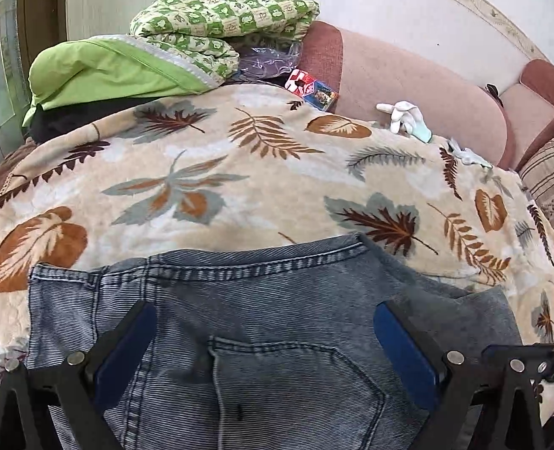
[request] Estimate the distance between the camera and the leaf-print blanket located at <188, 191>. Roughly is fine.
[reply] 28 cm
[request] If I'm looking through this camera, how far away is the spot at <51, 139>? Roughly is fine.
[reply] 28 cm
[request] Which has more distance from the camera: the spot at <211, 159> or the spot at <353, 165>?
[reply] the spot at <353, 165>
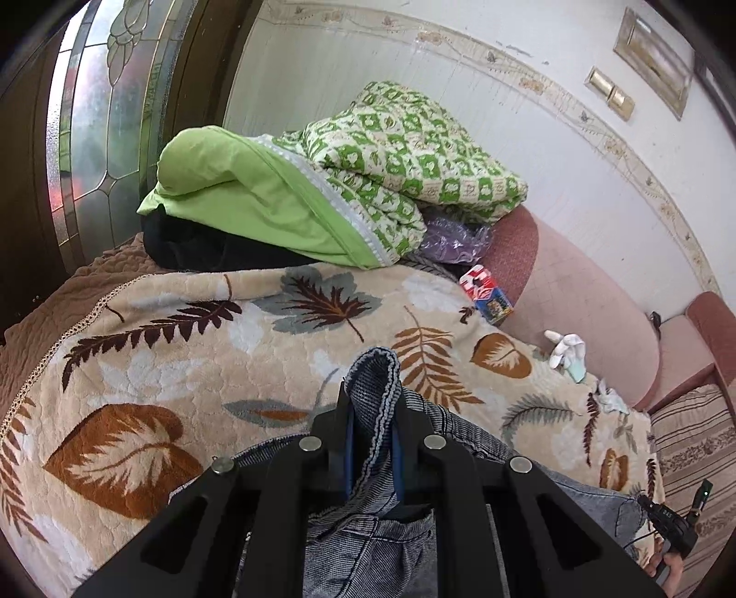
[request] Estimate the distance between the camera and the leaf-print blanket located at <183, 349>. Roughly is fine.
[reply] 25 cm
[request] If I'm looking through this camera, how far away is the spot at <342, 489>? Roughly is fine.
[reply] 6 cm
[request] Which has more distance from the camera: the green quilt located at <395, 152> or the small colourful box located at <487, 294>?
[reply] the small colourful box
